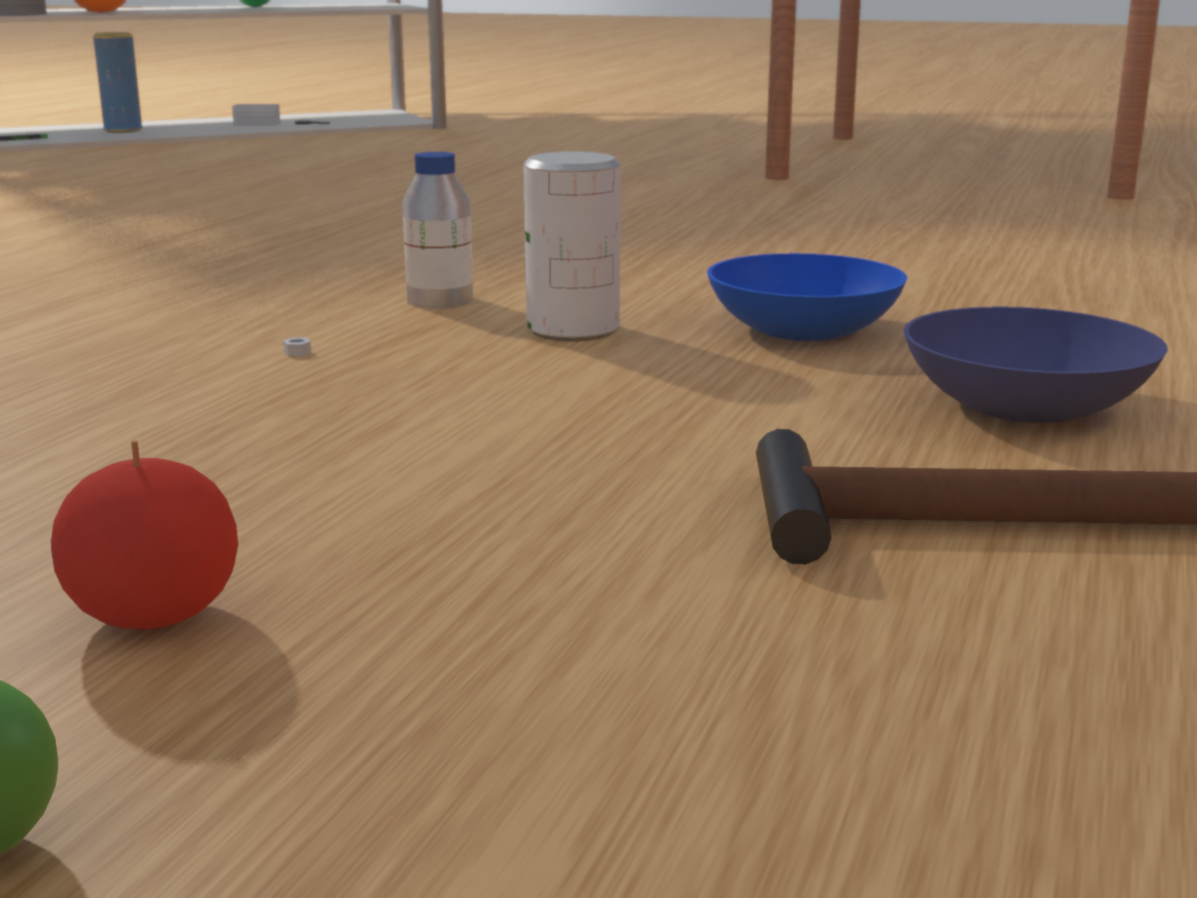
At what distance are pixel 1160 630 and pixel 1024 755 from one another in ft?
0.408

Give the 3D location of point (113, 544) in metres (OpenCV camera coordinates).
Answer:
(-0.183, 0.036, 0.540)

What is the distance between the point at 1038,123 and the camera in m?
2.170

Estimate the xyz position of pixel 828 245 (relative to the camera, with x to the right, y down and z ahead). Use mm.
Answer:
(209, -185, 1300)

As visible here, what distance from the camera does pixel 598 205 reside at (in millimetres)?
960

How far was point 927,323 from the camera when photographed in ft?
2.909

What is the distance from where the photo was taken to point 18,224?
4.579ft

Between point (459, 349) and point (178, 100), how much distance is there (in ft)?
5.663

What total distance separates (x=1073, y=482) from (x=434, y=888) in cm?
38.4

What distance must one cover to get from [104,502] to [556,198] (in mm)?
477

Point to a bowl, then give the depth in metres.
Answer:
(1032,350), 0.900 metres

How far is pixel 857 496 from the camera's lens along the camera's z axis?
67.1 cm

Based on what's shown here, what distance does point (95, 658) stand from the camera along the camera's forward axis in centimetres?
55.4

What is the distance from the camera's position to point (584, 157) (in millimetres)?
978

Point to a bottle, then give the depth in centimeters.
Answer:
[437, 234], 105.9 centimeters

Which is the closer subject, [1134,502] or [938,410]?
[1134,502]

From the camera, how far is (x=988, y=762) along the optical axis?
0.483 meters

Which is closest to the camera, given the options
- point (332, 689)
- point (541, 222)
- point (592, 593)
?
point (332, 689)

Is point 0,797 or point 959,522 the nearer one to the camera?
point 0,797
